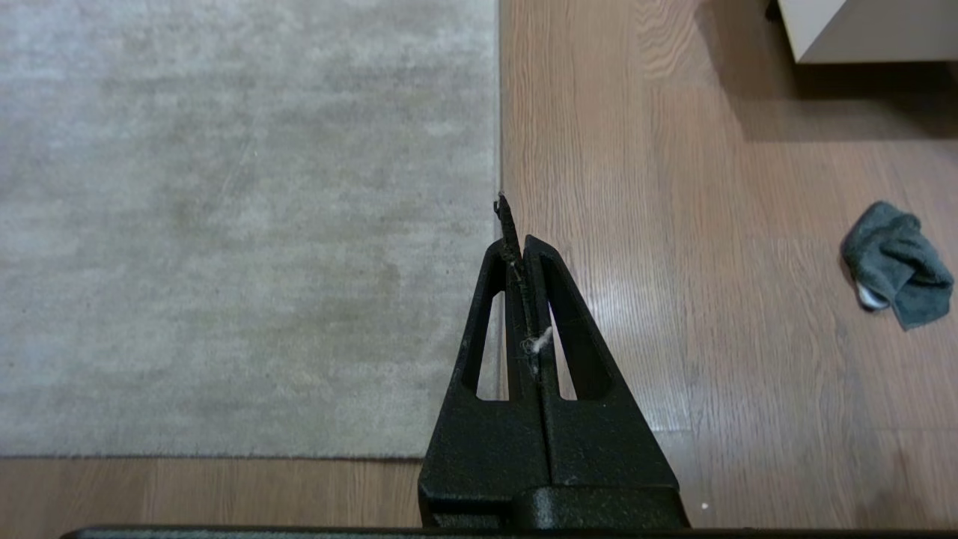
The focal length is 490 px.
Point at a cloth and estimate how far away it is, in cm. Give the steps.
Pixel: (894, 262)
Endpoints: (861, 214), (926, 324)
Size in the image = sqrt((926 - 861)^2 + (324 - 214)^2) = 128 px
True size ≈ 18.6 cm
Distance = focal length * true size / size in the image = 490 * 18.6 / 128 = 71.2 cm
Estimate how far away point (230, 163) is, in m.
0.84
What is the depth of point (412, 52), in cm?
90.9
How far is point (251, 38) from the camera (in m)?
0.93
